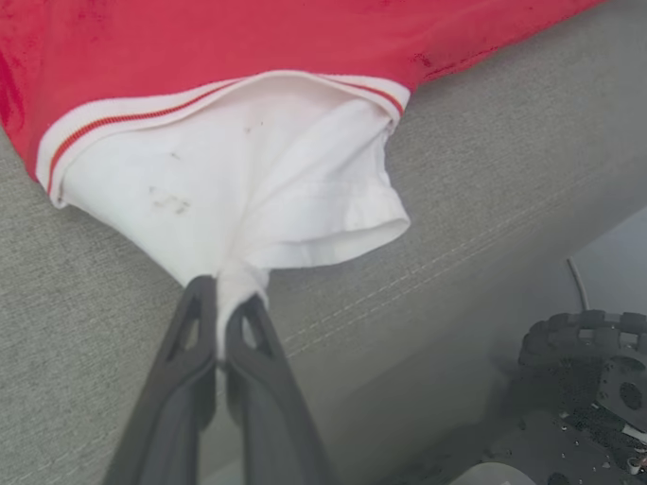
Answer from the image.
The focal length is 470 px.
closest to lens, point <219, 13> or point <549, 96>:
point <219, 13>
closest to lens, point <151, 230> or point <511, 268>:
point <151, 230>
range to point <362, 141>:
180 millimetres
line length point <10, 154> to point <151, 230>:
78 millimetres
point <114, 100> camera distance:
167 millimetres
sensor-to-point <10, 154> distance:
168 millimetres
